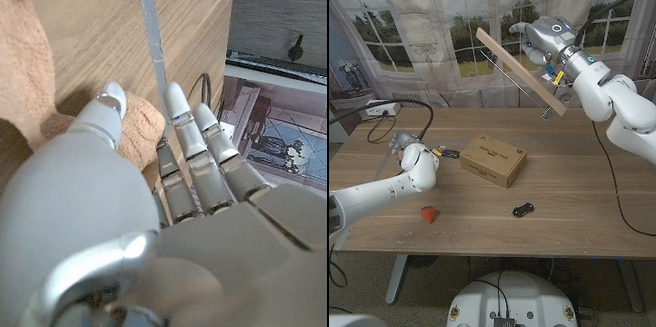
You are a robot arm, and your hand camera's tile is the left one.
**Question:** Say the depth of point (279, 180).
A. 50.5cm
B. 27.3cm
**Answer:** A

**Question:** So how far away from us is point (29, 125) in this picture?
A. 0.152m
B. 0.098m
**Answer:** B

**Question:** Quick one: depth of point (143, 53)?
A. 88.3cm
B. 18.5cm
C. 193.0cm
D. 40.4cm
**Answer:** B

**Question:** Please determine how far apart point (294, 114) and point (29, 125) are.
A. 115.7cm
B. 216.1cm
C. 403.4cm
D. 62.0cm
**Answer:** D

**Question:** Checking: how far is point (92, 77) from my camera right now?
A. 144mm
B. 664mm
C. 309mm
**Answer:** A

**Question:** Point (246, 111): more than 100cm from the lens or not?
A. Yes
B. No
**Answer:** B

